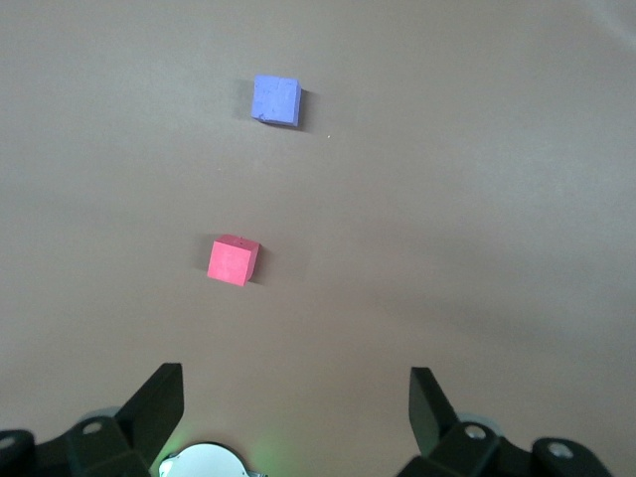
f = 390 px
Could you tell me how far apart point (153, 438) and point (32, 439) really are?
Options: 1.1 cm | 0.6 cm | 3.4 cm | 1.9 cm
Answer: 3.4 cm
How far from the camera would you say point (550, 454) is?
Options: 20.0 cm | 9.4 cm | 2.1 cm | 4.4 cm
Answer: 9.4 cm
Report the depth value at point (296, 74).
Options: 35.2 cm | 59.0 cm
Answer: 59.0 cm
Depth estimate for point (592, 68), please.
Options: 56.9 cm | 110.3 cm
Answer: 56.9 cm
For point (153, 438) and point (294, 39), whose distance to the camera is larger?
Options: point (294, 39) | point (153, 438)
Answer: point (294, 39)
